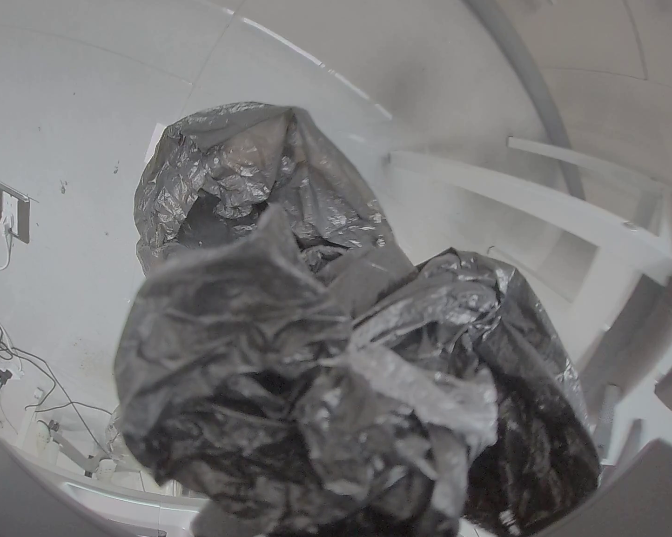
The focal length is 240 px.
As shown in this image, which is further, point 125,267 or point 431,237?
point 431,237

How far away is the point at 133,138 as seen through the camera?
284 mm

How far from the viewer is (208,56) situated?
0.845 feet

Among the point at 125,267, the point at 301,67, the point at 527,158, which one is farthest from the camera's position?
the point at 527,158

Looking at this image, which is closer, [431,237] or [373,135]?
[373,135]

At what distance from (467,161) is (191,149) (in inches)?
22.01

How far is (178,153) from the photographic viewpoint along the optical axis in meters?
0.147

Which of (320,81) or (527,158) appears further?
(527,158)

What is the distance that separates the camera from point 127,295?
0.436 meters

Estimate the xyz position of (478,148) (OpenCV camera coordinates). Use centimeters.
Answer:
(33.6, -27.6, 47.6)

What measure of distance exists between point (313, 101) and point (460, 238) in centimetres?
50.3

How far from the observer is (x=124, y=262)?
0.395 m

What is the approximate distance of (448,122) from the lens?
426mm

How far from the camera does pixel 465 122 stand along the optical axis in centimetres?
43.3

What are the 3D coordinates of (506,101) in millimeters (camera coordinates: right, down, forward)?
(411, -387, 421)

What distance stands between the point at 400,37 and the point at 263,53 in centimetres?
24.4

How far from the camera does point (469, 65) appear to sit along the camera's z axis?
1.181ft

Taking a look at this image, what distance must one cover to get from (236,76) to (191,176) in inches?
10.96

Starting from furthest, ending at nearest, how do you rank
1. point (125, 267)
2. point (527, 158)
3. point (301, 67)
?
point (527, 158) > point (125, 267) > point (301, 67)

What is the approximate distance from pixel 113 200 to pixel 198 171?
1.162ft

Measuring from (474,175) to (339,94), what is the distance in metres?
0.269

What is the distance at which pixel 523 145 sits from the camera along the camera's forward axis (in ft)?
1.493

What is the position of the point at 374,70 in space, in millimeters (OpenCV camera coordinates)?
(73, -344, 340)
